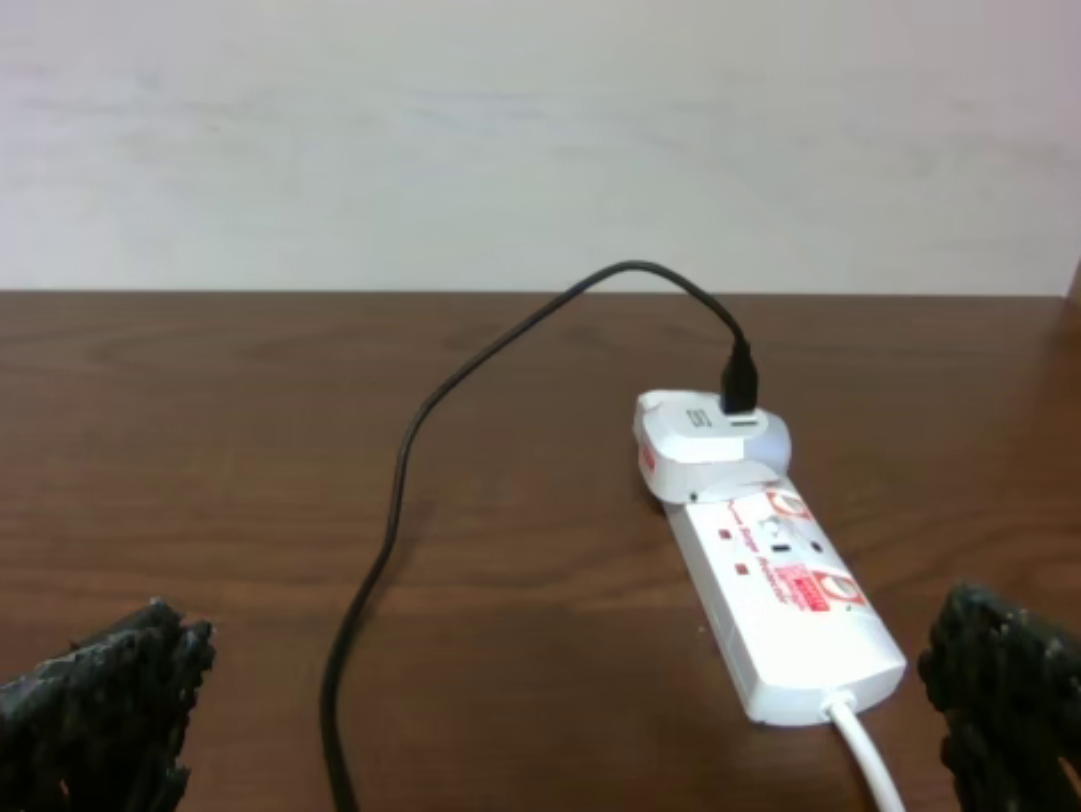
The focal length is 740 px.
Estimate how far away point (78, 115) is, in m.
0.531
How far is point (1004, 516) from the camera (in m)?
0.403
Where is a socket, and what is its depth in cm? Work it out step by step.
Position in the image: (787, 596)
Edges: (713, 628), (849, 574)
Span in the image = √((849 − 713)² + (628 − 574)²) = 146 px
True span ≈ 6.5 cm
Distance from the camera = focal length × true span / span in the image = 740 × 6.5 / 146 = 32.9 cm
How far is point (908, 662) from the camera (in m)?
0.314
